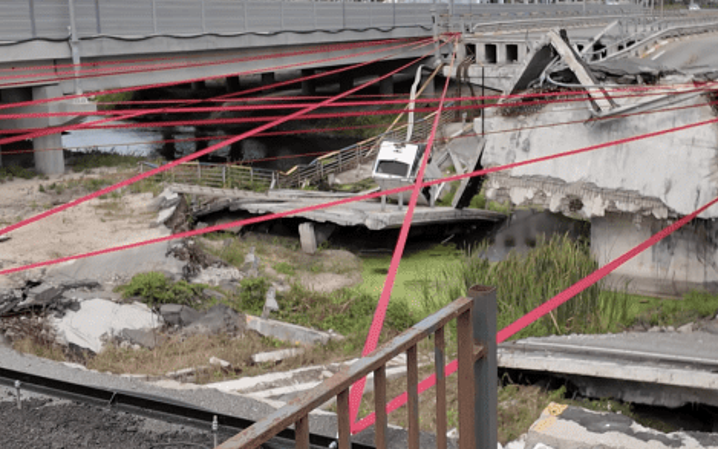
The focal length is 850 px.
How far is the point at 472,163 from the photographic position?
16436 mm

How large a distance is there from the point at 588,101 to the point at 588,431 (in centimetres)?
934

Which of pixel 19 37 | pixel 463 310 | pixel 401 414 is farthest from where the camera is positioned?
pixel 19 37

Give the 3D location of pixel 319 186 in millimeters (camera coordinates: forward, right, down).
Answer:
(20069, -871, -909)

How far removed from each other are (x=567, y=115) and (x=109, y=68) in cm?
1306

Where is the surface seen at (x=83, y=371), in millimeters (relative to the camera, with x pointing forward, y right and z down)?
(6331, -1908, 1027)

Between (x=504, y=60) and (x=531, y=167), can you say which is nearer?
(x=531, y=167)

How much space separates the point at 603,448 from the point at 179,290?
8.86 meters

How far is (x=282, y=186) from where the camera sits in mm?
20470

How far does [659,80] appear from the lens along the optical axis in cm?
1318

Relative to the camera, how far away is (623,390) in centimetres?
824

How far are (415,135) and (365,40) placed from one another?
369 inches

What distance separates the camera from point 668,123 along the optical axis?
12.7 m

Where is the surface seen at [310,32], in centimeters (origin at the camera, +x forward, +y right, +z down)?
(2733, -150, -615)

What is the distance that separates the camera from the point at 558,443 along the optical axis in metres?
4.76

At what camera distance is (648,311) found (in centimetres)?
1194

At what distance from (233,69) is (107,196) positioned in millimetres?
6570

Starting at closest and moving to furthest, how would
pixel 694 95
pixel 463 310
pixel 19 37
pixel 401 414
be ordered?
pixel 463 310 → pixel 401 414 → pixel 694 95 → pixel 19 37

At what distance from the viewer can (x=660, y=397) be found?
8063 millimetres

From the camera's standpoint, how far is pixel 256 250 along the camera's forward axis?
16.7 m

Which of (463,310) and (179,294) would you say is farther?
(179,294)

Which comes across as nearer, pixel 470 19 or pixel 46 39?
pixel 46 39

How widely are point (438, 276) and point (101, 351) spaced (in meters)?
6.23
